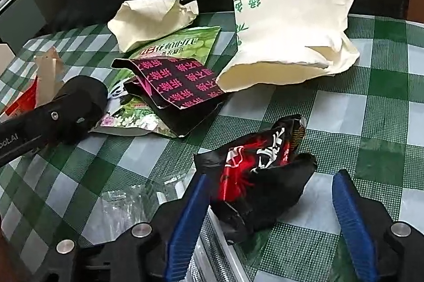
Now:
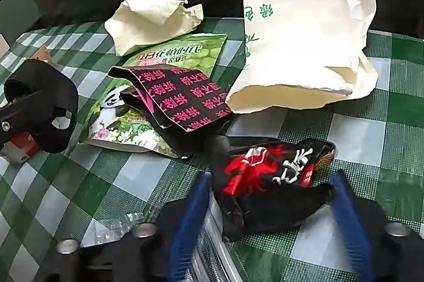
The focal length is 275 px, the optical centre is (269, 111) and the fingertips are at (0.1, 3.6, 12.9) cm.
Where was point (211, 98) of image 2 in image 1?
[204, 82]
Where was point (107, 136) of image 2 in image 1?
[112, 123]
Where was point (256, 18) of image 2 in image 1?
[245, 9]
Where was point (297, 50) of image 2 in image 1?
[282, 35]
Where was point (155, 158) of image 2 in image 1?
[156, 139]
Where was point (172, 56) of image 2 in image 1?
[170, 49]
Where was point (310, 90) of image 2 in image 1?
[289, 65]
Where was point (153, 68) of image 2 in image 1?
[151, 58]
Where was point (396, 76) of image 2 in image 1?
[378, 55]
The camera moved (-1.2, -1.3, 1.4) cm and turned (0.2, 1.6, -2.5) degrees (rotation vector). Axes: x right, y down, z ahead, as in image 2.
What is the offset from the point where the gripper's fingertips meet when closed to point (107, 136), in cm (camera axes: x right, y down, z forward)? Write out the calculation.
In image 1: (112, 123)
Lens distortion: too large to triangulate
Estimated depth ≈ 15.7 cm
Right of the camera ≈ -10.6 cm
Down from the camera ≈ 1.7 cm
Offset = (right, down, depth) − fingertips = (-10.6, 1.7, 15.7) − (0.1, 3.6, 12.9) = (-10.7, -1.9, 2.8) cm
Is that point where the fingertips would close? no
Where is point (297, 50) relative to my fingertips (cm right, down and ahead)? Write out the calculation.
In image 1: (282, 35)
Lens distortion: small
Without the rotation = (282, 35) rotated by (-0.2, -1.6, 2.5) degrees = (278, 37)
Shift in x = 278 − 297 = -19 px
Pixels from centre = 278 − 269 = 9 px
Depth = (focal length × move right − pixels from centre × move ahead) ÷ shift = (275 × (-1.2) − 9 × 1.4) ÷ (-19) = (-330 − 12.6) ÷ (-19) = -342.6 ÷ (-19) = 18.0 cm
Right of the camera = (x − centre x) × depth ÷ focal length = (297 − 269) × 18.0 ÷ 275 = 1.8 cm
Down from the camera = (y − centre y) × depth ÷ focal length = (50 − 111) × 18.0 ÷ 275 = -4.0 cm
Offset = (right, down, depth) − fingertips = (1.8, -4.0, 18.0) − (0.1, 3.6, 12.9) = (1.7, -7.6, 5.1) cm
Is that point where the fingertips would close? no
